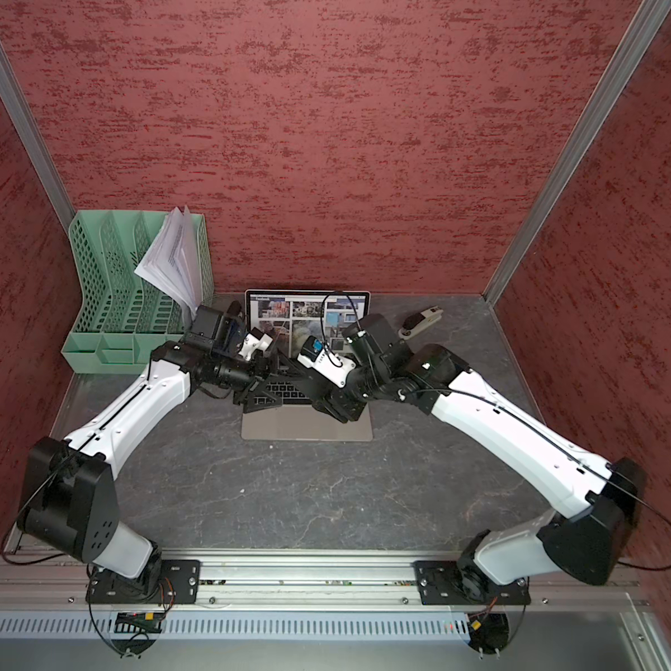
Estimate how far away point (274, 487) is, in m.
0.869
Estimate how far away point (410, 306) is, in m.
1.192
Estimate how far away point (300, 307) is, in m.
0.989
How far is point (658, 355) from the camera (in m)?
0.724
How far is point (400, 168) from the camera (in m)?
0.950
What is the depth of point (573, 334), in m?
0.930
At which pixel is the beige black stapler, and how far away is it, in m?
(413, 322), 1.110 m
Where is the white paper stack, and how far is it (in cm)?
(174, 260), 89.3 cm
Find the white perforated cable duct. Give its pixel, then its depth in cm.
(451, 625), 71.9 cm
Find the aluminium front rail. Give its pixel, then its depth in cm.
(336, 586), 76.8 cm
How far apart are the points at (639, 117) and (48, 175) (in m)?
1.228
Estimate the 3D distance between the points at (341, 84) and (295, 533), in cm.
90.5
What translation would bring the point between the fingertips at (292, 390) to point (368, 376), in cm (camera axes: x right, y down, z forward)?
11.1, -4.3, -14.8
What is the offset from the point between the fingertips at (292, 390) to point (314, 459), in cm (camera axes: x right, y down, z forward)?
5.5, 17.7, 14.5
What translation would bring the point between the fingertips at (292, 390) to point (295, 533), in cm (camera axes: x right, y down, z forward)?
0.8, 29.5, 4.9
